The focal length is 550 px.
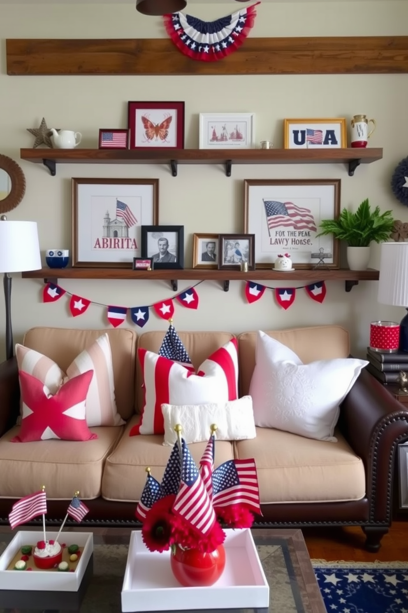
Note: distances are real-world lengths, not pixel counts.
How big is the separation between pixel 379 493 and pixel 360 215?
4.57 ft

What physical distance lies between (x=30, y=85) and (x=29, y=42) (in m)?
0.22

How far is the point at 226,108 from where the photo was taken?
9.72ft

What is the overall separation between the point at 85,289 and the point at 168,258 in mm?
503

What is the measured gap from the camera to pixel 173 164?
115 inches

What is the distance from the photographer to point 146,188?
119 inches

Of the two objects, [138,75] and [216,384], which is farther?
[138,75]

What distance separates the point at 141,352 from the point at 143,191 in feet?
3.00

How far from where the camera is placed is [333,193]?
118 inches

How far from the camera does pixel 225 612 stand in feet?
4.81

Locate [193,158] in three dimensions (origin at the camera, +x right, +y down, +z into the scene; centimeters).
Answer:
(-5, -75, 281)

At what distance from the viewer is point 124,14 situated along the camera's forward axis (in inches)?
115

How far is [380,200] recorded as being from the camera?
3.02m

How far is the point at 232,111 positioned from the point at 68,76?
90 cm

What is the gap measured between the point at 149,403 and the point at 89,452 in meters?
0.36

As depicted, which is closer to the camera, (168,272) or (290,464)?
(290,464)

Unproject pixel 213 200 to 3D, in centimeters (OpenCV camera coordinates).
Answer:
(5, -58, 303)

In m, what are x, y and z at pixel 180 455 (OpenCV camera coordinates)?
(-0.06, 0.40, 1.49)

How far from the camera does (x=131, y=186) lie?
9.87 feet

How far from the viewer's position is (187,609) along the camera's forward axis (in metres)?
1.48

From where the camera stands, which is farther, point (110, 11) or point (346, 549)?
point (110, 11)
